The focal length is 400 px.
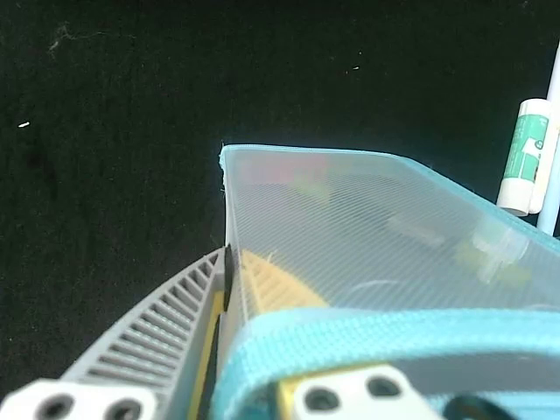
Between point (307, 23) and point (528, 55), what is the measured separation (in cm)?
17.6

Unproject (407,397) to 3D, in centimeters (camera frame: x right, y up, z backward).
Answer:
(2.2, -3.1, -6.5)

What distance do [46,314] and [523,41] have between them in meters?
0.452

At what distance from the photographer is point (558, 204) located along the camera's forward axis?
0.892 ft

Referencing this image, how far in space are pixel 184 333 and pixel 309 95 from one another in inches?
11.33

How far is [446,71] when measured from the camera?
1.093 feet

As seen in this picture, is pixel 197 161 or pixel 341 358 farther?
pixel 197 161

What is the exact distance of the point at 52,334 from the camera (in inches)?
13.71

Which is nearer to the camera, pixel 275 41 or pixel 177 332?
pixel 177 332

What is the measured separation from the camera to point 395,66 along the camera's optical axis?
335 mm

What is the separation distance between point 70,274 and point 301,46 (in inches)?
11.13

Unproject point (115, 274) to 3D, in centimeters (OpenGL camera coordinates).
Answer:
(-13.6, -6.1, -35.0)

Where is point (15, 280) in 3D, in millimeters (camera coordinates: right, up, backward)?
(-224, -66, -350)

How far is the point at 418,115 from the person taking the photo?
1.099ft

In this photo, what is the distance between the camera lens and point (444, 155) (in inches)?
13.05

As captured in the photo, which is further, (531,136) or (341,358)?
(531,136)

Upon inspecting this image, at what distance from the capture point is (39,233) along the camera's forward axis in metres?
0.351

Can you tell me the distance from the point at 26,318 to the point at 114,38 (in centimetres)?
26.0

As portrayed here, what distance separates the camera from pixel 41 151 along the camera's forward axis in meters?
0.353

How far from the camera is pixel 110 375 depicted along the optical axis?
2.95 inches

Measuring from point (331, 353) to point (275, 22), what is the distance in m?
0.332
